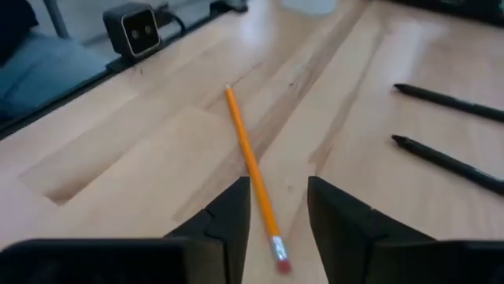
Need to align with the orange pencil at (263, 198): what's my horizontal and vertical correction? Left by 0.003 metres, down by 0.045 metres
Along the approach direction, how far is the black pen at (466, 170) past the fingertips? About 0.092 metres
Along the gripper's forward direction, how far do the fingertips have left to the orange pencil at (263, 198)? About 0.061 metres
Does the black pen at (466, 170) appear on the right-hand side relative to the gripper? Yes
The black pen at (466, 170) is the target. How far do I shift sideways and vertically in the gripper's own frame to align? Right by 0.165 metres, down by 0.038 metres
